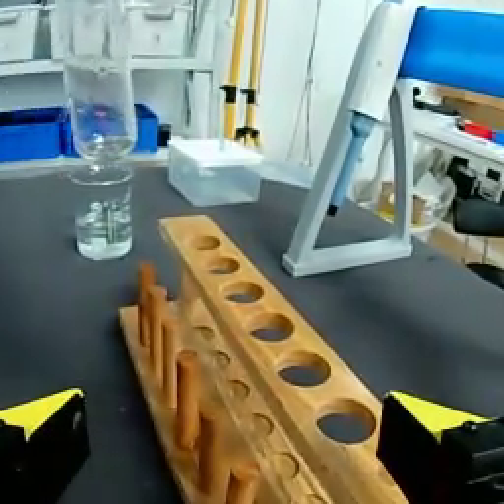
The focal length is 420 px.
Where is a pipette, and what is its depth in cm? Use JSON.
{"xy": [365, 89], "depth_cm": 30.3}
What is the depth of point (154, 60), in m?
1.589
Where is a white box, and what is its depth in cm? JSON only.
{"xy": [215, 166], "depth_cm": 54.2}
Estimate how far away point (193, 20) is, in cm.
188.8
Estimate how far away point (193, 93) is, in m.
2.141
